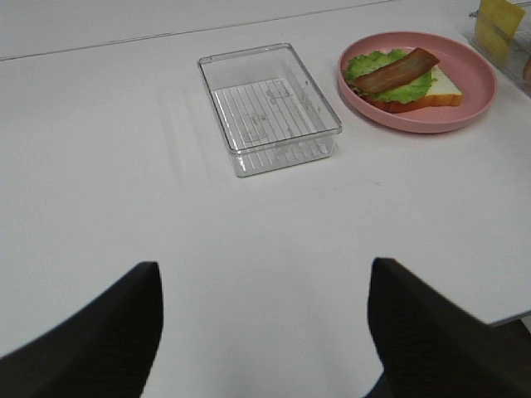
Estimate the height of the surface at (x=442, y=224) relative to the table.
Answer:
0 mm
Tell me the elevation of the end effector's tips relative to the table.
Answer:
247 mm
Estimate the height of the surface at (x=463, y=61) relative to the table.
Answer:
22 mm
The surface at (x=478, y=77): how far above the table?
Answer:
20 mm
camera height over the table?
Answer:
359 mm
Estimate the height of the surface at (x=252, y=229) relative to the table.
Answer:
0 mm
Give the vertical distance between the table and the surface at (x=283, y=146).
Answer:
37 mm
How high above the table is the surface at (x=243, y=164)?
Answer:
18 mm
